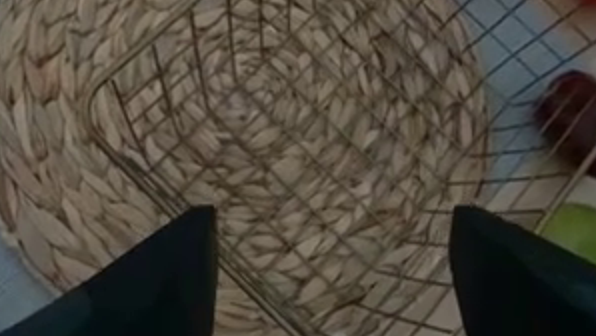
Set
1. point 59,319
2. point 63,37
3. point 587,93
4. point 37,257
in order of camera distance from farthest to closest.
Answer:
point 587,93 → point 63,37 → point 37,257 → point 59,319

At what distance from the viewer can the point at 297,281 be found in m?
0.444

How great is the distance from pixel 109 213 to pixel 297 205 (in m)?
0.127

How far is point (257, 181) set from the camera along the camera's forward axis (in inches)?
17.83

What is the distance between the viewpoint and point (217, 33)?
46.7 centimetres

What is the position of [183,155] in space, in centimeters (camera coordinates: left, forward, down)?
(7.9, 44.5, -0.9)

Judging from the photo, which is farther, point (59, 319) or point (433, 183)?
point (433, 183)

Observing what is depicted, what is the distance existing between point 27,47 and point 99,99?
61 millimetres

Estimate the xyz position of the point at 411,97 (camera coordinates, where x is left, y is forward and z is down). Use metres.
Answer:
(-0.085, 0.492, -0.054)

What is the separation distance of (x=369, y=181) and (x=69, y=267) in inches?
8.36

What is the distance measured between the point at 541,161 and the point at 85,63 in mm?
354

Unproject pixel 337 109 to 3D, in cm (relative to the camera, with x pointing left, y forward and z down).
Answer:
(-2.8, 47.7, -4.4)

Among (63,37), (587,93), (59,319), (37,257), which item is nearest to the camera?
(59,319)

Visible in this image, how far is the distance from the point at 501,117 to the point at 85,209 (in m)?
0.322

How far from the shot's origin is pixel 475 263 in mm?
98

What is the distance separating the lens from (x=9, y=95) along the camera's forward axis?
42.7 centimetres

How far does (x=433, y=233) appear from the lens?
47.4 cm

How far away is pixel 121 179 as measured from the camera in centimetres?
43.2

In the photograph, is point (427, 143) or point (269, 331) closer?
point (269, 331)

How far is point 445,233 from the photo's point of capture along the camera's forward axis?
0.475 m

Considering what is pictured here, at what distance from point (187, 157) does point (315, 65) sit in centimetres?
11.8

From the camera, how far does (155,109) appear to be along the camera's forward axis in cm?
44.7

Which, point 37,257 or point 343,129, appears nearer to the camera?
point 37,257
